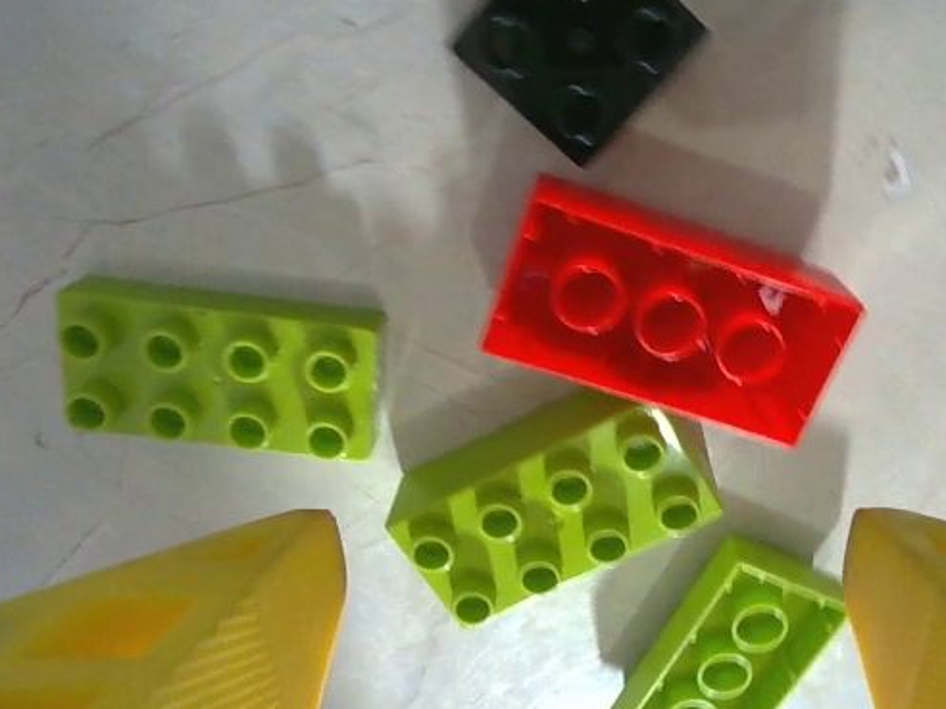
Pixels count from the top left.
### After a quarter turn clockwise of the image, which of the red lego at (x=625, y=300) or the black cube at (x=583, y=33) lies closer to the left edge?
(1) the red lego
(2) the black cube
1

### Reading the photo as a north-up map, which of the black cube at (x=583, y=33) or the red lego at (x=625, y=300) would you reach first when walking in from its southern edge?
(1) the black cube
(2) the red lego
2

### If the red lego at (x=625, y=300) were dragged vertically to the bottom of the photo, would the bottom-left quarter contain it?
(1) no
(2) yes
1

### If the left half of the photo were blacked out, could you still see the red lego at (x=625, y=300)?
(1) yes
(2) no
1

